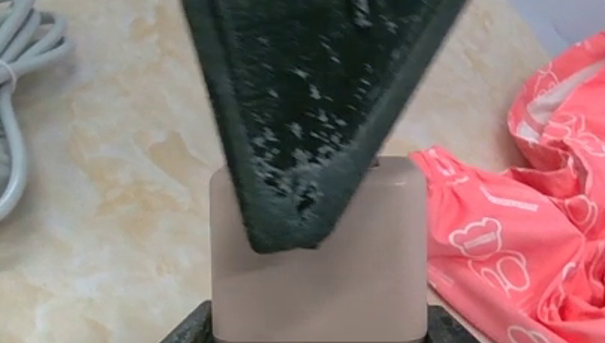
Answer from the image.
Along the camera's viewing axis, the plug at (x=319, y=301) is 119mm out.
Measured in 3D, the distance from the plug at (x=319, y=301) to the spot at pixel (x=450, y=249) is 274mm.
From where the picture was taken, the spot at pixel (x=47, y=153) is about 351mm away.
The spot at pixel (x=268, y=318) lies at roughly 120mm from the camera.
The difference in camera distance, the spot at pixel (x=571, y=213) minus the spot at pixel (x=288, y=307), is 288mm.
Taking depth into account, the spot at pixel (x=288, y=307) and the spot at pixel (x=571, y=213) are 338mm apart.
